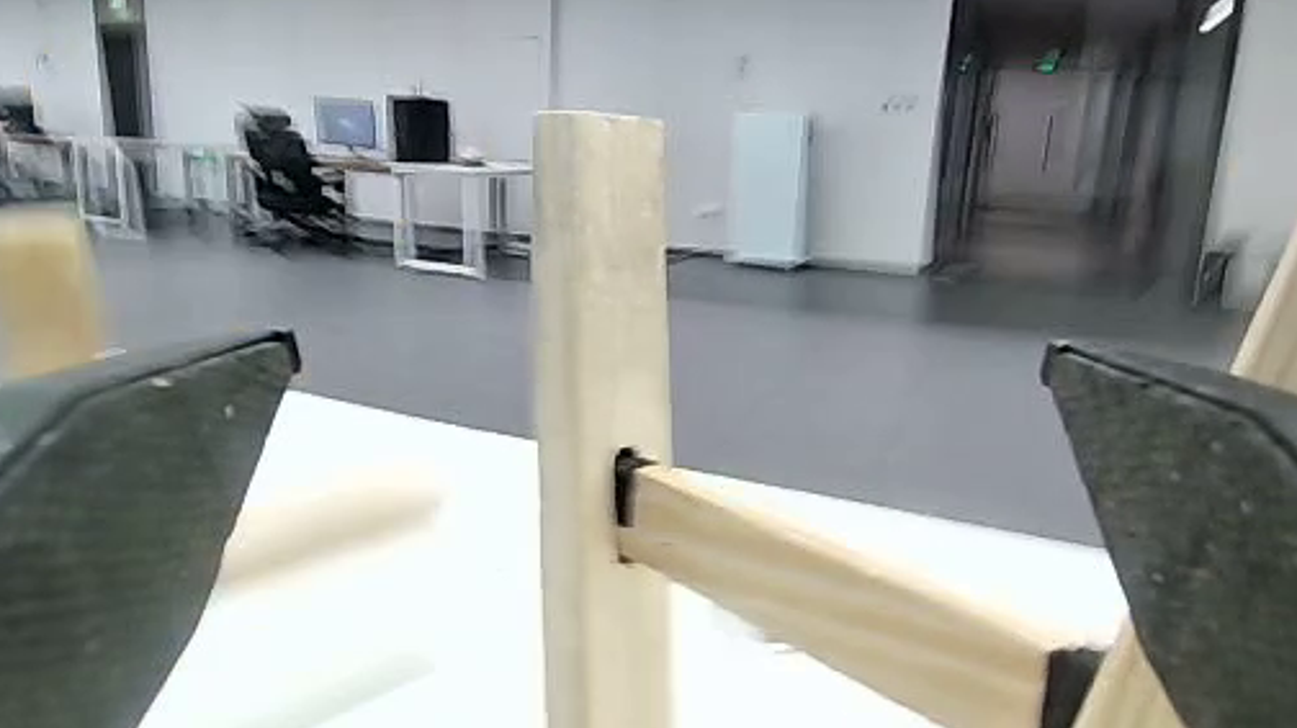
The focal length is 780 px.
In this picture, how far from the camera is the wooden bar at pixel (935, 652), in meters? 0.160 meters
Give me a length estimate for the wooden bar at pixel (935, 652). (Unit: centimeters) 10.6 centimeters
